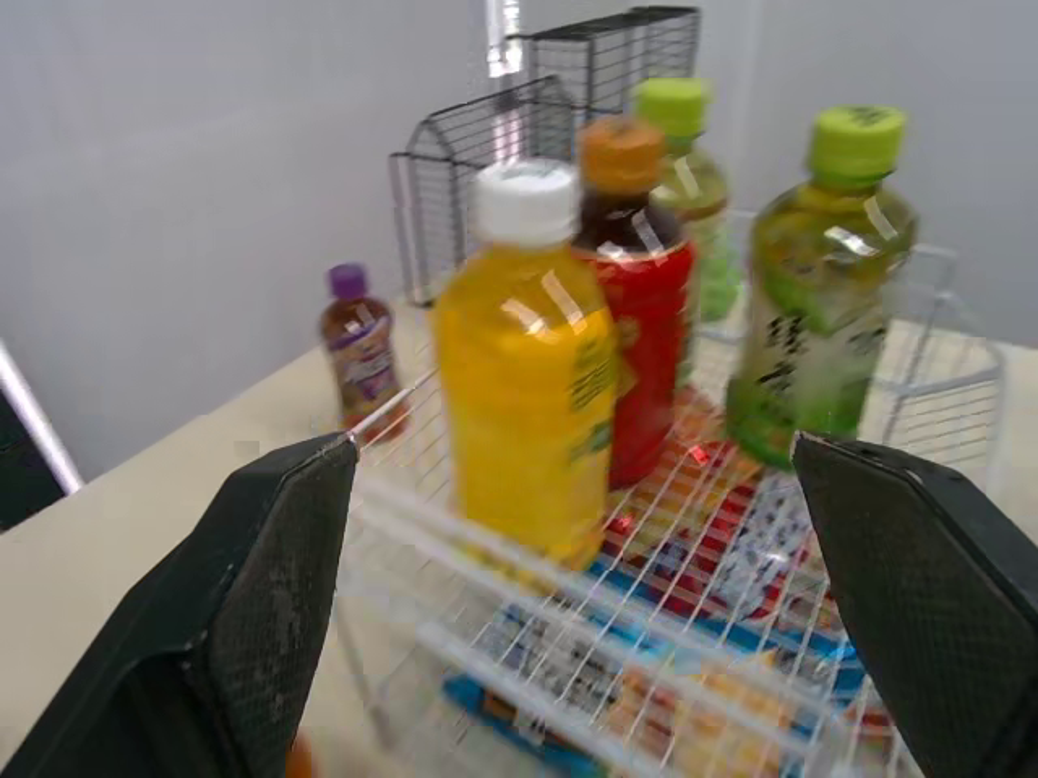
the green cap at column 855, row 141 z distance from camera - 215 mm
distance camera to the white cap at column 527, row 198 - 177 mm
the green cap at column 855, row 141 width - 28 mm
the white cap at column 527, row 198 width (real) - 30 mm
